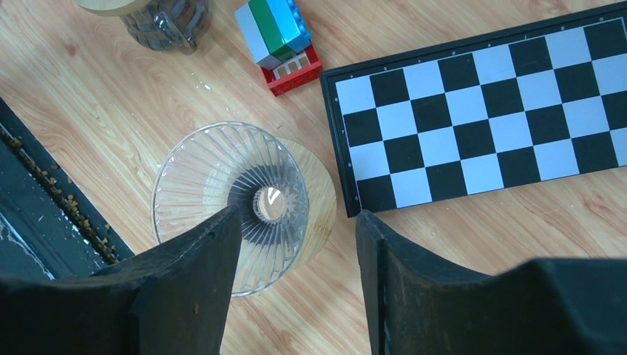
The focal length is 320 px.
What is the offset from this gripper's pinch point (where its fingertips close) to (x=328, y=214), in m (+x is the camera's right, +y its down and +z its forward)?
(0.019, 0.010, 0.076)

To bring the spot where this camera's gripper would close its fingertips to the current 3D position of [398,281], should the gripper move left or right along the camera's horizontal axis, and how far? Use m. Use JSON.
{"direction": "right", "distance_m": 0.027}

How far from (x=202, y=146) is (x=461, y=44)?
282 millimetres

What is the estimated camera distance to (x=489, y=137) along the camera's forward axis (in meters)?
0.317

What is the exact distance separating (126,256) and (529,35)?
53.2cm

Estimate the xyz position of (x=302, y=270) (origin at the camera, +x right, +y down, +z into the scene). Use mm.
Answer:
(-9, 111, 371)

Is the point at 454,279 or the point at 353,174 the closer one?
the point at 454,279

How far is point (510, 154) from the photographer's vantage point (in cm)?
31.4

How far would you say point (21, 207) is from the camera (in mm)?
414

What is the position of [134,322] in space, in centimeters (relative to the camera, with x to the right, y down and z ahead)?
(-3.5, 2.9, 6.2)

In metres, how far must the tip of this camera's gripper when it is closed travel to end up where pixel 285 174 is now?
0.064

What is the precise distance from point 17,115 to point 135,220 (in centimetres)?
22.4

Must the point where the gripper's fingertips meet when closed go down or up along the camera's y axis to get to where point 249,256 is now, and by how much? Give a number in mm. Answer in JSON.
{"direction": "down", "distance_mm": 34}

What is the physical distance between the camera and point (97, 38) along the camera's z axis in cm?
41.4

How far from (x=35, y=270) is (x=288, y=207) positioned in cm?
39.5

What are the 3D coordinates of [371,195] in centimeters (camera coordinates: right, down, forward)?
(6.3, 2.1, 32.8)

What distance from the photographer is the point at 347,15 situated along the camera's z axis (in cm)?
37.8

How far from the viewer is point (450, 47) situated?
32.6 centimetres

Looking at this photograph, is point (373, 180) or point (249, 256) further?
point (373, 180)

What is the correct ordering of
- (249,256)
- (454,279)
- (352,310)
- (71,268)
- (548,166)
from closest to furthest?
(454,279)
(249,256)
(548,166)
(352,310)
(71,268)

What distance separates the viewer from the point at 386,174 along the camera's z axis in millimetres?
328

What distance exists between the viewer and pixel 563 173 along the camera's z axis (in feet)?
1.010

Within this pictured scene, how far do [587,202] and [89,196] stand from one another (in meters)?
0.588

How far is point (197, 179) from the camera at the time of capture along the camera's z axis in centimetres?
20.8

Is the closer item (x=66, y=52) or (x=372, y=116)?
(x=372, y=116)

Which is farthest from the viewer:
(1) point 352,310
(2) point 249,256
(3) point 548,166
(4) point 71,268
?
(4) point 71,268
